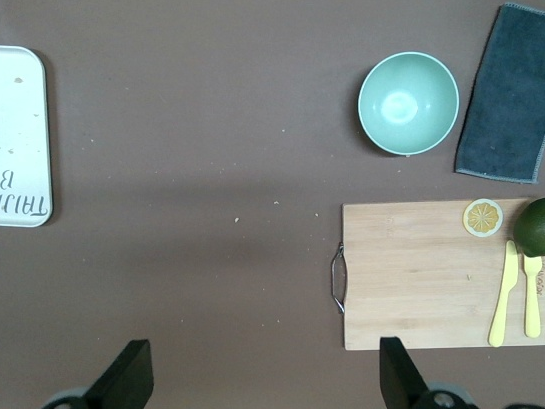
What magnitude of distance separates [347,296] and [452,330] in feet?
0.572

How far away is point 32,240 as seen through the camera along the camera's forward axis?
62.5 cm

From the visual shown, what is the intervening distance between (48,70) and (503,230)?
0.711 metres

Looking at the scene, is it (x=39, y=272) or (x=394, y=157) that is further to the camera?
(x=39, y=272)

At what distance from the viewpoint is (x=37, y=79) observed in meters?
0.576

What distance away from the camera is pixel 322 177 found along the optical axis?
0.574 meters

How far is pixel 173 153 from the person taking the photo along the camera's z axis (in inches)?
22.98

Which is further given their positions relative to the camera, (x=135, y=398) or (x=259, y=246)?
(x=259, y=246)

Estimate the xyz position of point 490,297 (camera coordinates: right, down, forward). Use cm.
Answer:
(33.5, 14.3, 57.6)

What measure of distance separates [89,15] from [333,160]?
0.405 meters

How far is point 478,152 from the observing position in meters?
0.545

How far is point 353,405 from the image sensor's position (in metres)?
0.634

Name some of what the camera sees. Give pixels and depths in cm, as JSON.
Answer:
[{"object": "cutting board", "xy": [420, 273], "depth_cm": 57.6}, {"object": "tray", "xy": [5, 132], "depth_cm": 59.5}]

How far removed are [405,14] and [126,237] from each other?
1.725ft

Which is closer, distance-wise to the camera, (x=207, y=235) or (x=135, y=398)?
(x=135, y=398)

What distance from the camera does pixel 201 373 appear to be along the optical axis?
2.113ft

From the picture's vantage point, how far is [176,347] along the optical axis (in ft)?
2.095

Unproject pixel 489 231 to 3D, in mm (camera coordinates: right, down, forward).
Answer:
(323, 40, 558)
